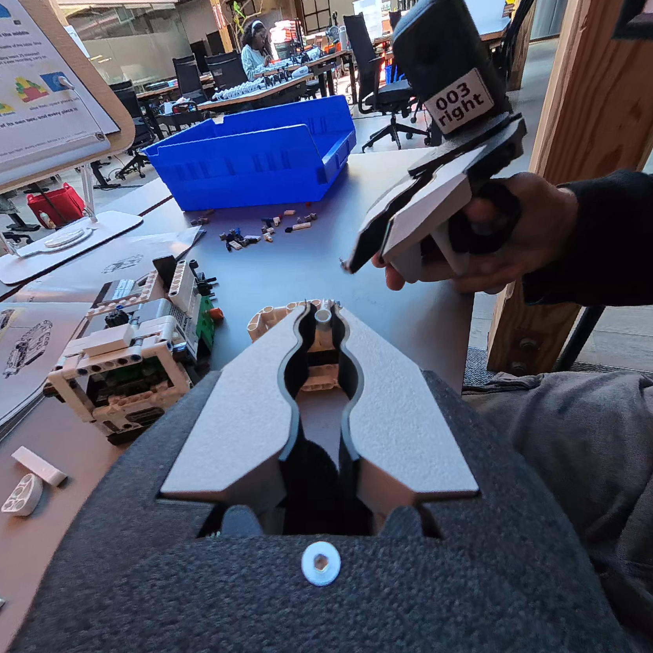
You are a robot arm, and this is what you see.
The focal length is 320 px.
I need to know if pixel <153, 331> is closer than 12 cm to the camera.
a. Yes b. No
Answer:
b
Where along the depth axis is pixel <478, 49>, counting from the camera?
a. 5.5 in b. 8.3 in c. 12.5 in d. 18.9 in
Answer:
b
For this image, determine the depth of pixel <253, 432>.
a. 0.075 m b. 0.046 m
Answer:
a
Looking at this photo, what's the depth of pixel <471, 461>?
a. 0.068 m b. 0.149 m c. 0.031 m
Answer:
a
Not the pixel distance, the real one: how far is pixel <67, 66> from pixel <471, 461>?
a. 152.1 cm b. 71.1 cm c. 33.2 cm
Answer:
b
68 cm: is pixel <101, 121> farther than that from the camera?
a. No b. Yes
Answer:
a
